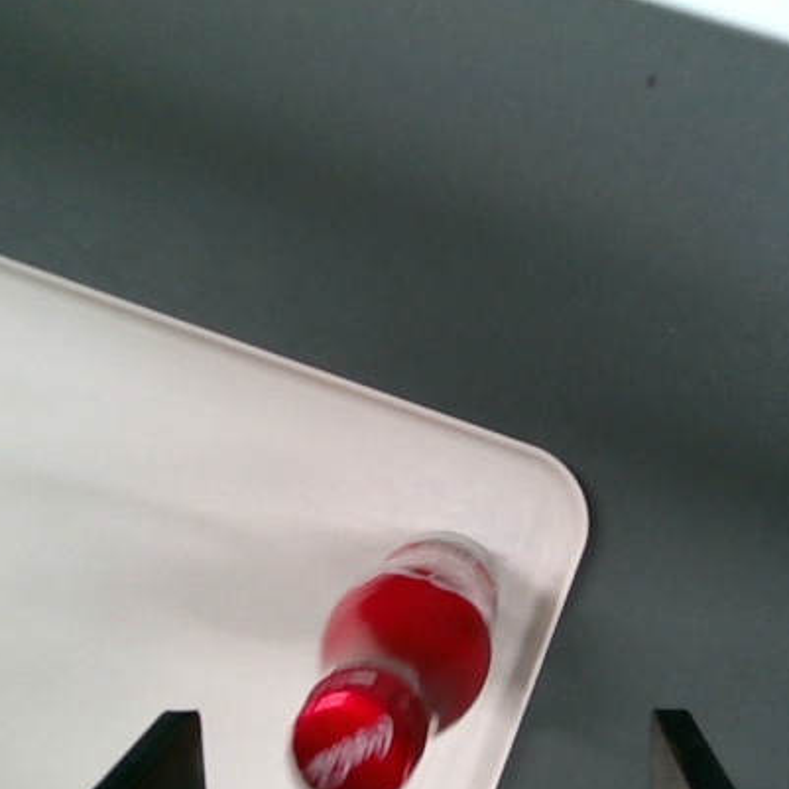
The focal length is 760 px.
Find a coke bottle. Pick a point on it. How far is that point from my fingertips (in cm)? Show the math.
Where the fingertips would meet: at (417, 726), depth ≈ 15.5 cm
Coke bottle: at (406, 646), depth ≈ 22.0 cm
Forward = object depth - fingertip depth = 22.0 - 15.5 = 6.5 cm
Right of the fingertips ≈ -0.7 cm
Down from the fingertips ≈ -0.1 cm
Total distance = √(forward² + right² + down²) = √(6.5² + (-0.7)² + (-0.1)²) = 6.5 cm
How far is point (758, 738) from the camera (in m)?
0.334
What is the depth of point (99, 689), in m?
0.344
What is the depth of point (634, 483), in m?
0.335
